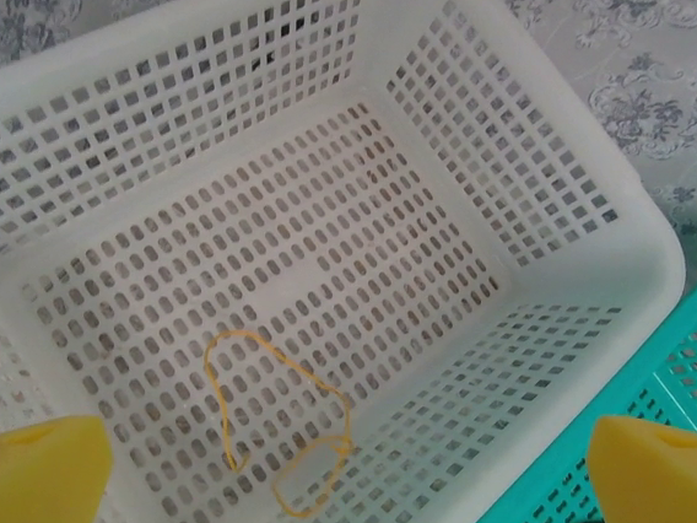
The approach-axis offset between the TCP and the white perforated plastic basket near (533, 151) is 225 millimeters.
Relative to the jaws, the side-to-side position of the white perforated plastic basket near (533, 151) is 113 millimeters right.
